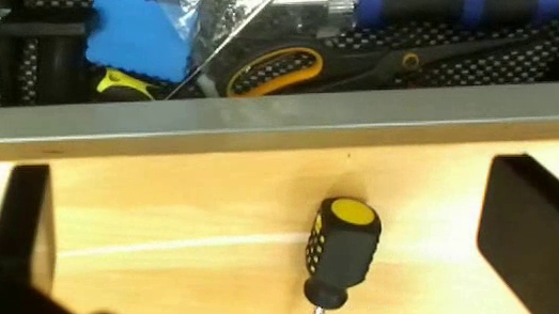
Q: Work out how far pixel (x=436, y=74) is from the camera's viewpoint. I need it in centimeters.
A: 56.3
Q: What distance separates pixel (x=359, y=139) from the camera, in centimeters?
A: 45.8
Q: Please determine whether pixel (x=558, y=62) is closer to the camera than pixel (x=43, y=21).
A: No
